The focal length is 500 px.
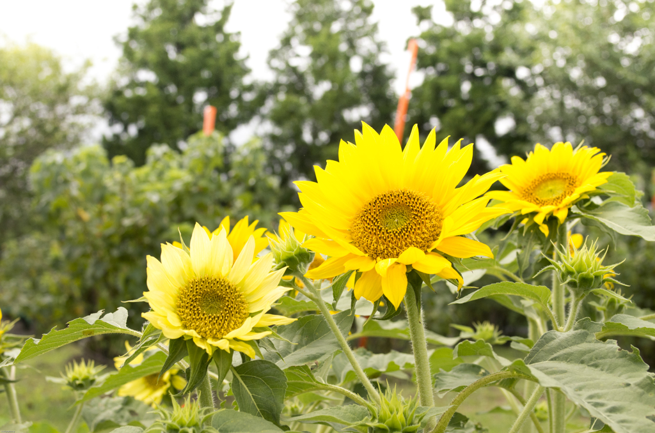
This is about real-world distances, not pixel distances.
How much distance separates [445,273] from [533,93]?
11596 millimetres

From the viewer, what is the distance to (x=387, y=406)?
1.49 ft

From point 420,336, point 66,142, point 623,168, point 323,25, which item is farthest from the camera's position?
point 323,25

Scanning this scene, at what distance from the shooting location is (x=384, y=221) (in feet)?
1.78

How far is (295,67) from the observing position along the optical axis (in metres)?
13.0

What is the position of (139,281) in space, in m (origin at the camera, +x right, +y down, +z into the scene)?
(-1.42, 0.50, 3.79)

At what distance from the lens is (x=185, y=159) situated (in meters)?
4.36

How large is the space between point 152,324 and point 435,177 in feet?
1.07

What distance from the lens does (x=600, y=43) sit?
8.48 m

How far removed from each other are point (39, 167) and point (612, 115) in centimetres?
915

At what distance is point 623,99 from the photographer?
8906 mm

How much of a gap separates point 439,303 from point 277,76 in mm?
9744

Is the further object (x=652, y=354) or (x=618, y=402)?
(x=652, y=354)

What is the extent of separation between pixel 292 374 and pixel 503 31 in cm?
1250

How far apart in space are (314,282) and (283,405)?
0.17 meters

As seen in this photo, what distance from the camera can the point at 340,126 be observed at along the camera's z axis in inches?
463

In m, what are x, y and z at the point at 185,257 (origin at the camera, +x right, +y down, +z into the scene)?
(-0.15, 0.04, 0.53)

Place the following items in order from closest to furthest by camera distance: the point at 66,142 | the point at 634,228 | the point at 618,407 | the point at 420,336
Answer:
the point at 618,407 < the point at 420,336 < the point at 634,228 < the point at 66,142

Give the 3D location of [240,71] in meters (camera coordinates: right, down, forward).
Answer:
(-2.24, -3.74, 12.93)

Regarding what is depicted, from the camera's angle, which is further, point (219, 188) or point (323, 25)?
point (323, 25)

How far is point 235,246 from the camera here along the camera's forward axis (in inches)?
26.8

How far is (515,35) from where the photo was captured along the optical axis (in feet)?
34.4

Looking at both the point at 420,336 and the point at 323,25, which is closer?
the point at 420,336
